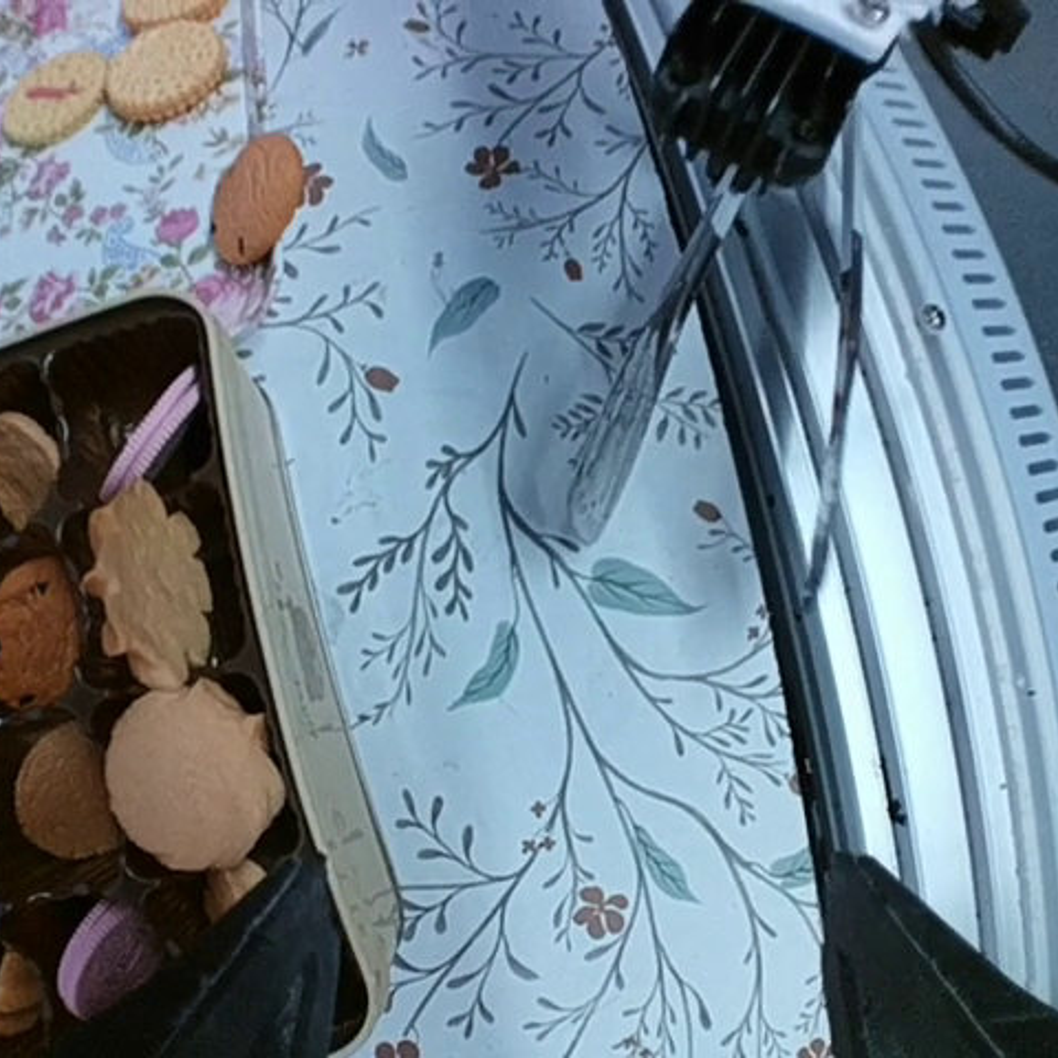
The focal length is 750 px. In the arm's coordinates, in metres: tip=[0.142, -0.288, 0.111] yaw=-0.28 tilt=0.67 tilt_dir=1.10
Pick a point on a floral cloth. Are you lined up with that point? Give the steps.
Floral cloth: at (571, 728)
Spot straight below the gripper: (523, 789)
Gap right in the picture ≈ 0.014 m
Gap up in the picture ≈ 0.017 m
Picture right, in the arm's axes = (cos(yaw), sin(yaw)) = (cos(-0.28), sin(-0.28)) = (0.961, -0.276)
Picture up, in the arm's axes = (-sin(yaw), cos(yaw)) = (0.276, 0.961)
Move = gap right × picture right + gap up × picture up = 0.014 × (0.961, -0.276) + 0.017 × (0.276, 0.961) = (0.018, 0.012) m
Goal = tip + move = (0.142, -0.288) + (0.018, 0.012) = (0.160, -0.276) m
Distance to move = √(0.018² + 0.012²) = 0.022 m
Lined up (within 0.02 m)? 0.022 ≥ 0.02, so no
